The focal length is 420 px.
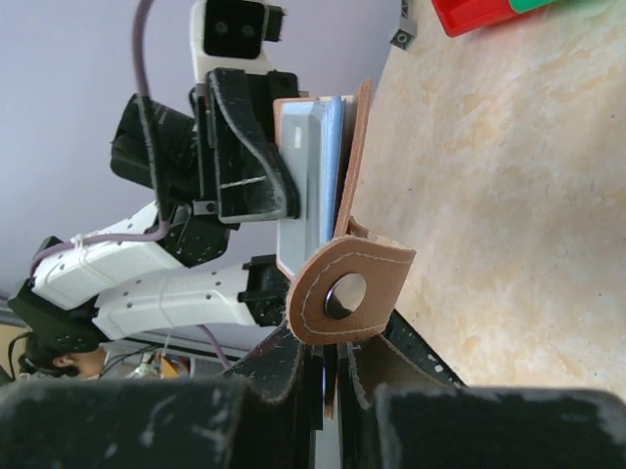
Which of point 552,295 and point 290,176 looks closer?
point 290,176

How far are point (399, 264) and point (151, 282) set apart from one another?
491 mm

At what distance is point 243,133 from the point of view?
25.0cm

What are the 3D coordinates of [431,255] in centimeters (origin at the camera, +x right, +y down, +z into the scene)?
(12.6, 2.2, 43.9)

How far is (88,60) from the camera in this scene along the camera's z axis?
0.686 meters

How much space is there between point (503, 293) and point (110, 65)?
0.677 meters

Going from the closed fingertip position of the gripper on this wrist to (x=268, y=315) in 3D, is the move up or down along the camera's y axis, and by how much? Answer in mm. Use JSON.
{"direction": "down", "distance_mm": 73}

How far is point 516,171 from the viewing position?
346 millimetres

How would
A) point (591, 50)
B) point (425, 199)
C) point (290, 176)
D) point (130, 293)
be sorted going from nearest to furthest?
point (290, 176)
point (591, 50)
point (425, 199)
point (130, 293)

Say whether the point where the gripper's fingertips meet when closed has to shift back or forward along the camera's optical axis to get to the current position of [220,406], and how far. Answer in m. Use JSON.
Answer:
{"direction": "back", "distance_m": 0.116}

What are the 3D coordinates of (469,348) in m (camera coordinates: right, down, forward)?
(0.131, 0.096, 0.346)

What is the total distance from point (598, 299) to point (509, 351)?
79 mm

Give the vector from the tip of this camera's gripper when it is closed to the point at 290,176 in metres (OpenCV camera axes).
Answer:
(-0.018, -0.053, 0.083)

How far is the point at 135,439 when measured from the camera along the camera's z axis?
32 mm

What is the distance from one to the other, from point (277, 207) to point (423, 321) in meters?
0.253

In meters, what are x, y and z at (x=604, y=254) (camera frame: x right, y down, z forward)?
(0.182, 0.012, 0.250)

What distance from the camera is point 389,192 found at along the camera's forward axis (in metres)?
0.581

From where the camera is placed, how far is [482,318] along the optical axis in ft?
1.117

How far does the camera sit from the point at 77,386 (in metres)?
0.035

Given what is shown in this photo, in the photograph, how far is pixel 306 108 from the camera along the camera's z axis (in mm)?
213

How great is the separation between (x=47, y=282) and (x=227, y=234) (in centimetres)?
22.5

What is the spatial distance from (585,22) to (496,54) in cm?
11.1

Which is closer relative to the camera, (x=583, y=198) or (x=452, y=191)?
(x=583, y=198)

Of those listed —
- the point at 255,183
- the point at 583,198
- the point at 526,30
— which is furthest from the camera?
the point at 526,30

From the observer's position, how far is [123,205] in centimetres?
75.3

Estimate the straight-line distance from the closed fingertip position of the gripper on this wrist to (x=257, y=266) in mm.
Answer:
379

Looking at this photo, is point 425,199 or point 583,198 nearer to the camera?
point 583,198
